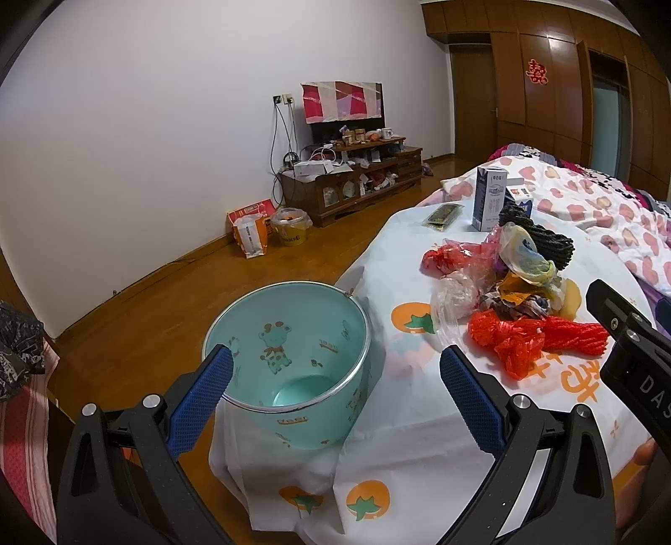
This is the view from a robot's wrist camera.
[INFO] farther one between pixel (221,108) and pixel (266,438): pixel (221,108)
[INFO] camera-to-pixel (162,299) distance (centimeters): 144
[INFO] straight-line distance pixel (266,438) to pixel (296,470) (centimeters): 8
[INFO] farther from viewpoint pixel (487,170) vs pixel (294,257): pixel (294,257)
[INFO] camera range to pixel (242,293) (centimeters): 141
